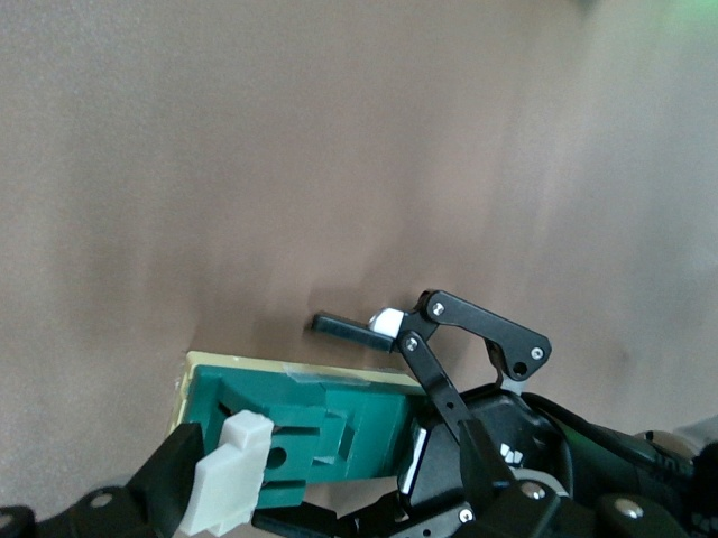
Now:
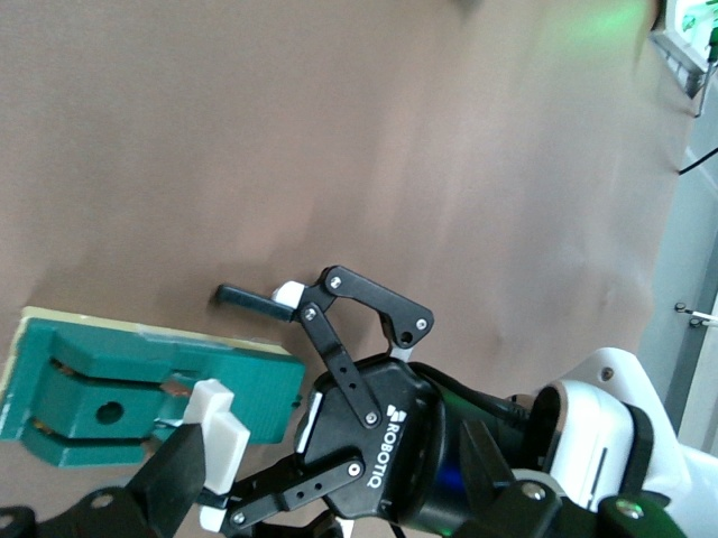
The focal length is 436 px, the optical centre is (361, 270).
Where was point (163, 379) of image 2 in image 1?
[321, 423]
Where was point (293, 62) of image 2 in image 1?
[415, 87]
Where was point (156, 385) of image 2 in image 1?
[316, 429]
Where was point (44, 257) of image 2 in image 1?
[202, 304]
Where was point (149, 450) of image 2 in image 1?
[308, 490]
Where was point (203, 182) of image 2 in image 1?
[336, 218]
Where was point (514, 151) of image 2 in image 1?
[637, 150]
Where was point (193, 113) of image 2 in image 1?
[325, 151]
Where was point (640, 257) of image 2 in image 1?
out of view
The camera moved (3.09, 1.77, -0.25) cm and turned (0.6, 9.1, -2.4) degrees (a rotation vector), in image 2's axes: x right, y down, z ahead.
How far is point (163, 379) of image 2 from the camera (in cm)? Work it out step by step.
Match in image 1: (321, 423)
Lens distortion: small
With the camera's turn undone = (321, 423) rotated by (-0.6, -9.1, 2.4) degrees = (242, 429)
Parallax in x = 242 - 163 = 79 px
Pixels from centre = 242 - 361 = -119 px
Depth = (focal length × move right - pixels from centre × move ahead) / parallax = (436 × 3.09 - (-119) × (-0.25)) / 79 = (1347.24 - 29.75) / 79 = 1317.49 / 79 = 16.7 cm
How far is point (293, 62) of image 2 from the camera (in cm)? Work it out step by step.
Match in image 1: (415, 87)
Lens distortion: small
With the camera's turn undone = (415, 87) rotated by (-0.6, -9.1, 2.4) degrees = (353, 95)
Parallax in x = 353 - 293 = 60 px
Pixels from centre = 353 - 361 = -8 px
Depth = (focal length × move right - pixels from centre × move ahead) / parallax = (436 × 3.09 - (-8) × (-0.25)) / 60 = (1347.24 - 2) / 60 = 1345.24 / 60 = 22.4 cm
